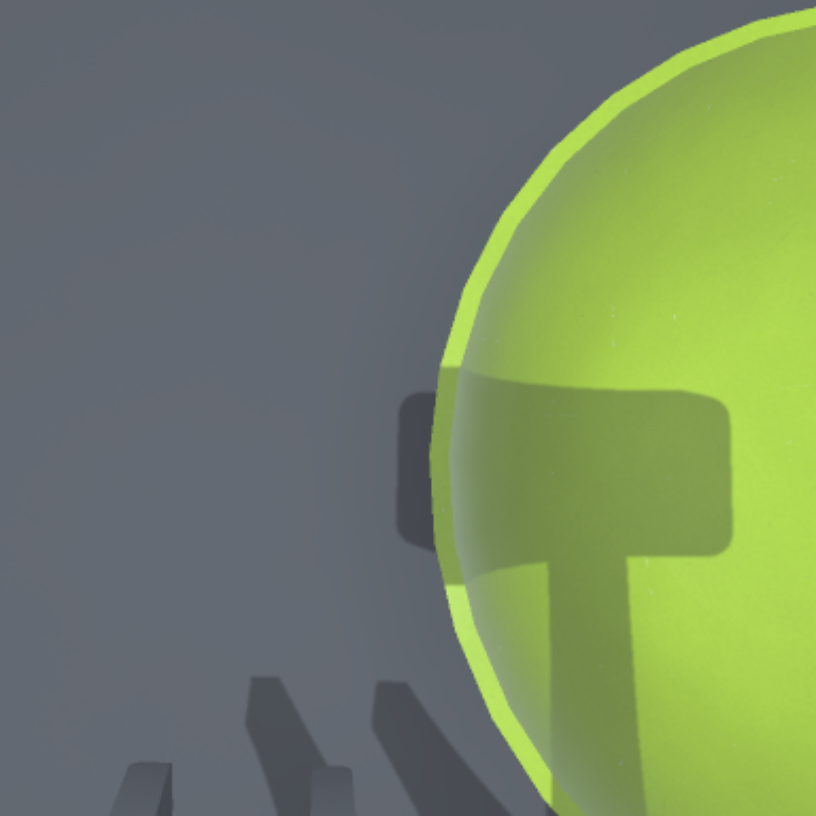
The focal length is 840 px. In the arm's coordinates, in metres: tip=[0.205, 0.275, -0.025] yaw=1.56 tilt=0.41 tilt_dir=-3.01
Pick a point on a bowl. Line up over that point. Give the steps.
Bowl: pixel (687, 438)
Going straight down, the gripper lands at: (279, 707)
Error right in the picture ≈ 0.082 m
Error up in the picture ≈ 0.058 m
Picture right, in the arm's axes = (cos(yaw), sin(yaw)) = (cos(1.56), sin(1.56)) = (0.011, 1.000)
Picture up, in the arm's axes = (-sin(yaw), cos(yaw)) = (-1.000, 0.011)
Move = error right × picture right + error up × picture up = 0.082 × (0.011, 1.000) + 0.058 × (-1.000, 0.011) = (-0.057, 0.083) m
Goal = tip + move = (0.205, 0.275) + (-0.057, 0.083) = (0.148, 0.358) m
Distance to move = √((-0.057)² + 0.083²) = 0.101 m
Lined up to begin with (within 0.02 m)? 0.101 ≥ 0.02, so no
